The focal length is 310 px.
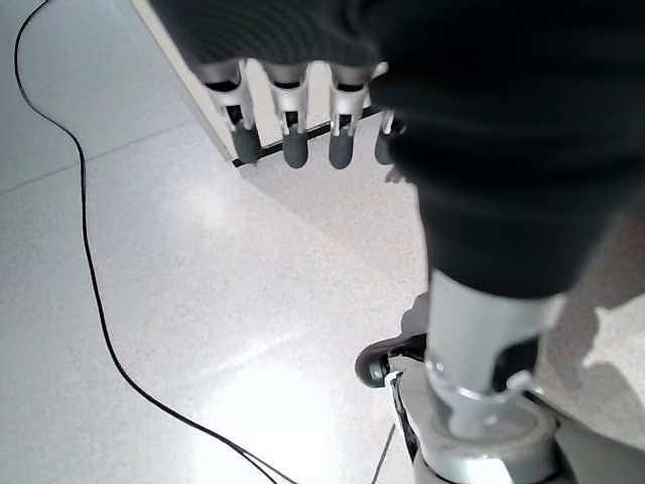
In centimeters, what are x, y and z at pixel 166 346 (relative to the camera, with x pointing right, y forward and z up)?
(-27.6, 56.6, -14.5)

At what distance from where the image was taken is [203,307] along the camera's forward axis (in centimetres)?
57.7

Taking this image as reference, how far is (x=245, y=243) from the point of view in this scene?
601mm

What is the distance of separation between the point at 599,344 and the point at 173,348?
70.6cm

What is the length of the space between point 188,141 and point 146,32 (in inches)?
11.68

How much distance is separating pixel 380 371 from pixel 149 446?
1.343 feet

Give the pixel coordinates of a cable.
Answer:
[98,301]

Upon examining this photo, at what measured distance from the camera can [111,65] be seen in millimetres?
759

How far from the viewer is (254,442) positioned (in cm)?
50.9

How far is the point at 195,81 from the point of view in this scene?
46.3cm

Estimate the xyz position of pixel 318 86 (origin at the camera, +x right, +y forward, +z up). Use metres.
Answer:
(0.001, 0.547, 0.316)

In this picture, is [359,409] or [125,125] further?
[125,125]

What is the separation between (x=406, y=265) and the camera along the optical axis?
558 millimetres

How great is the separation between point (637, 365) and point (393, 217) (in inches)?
17.22

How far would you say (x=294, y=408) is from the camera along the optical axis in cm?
51.5

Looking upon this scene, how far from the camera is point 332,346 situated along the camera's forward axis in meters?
0.53
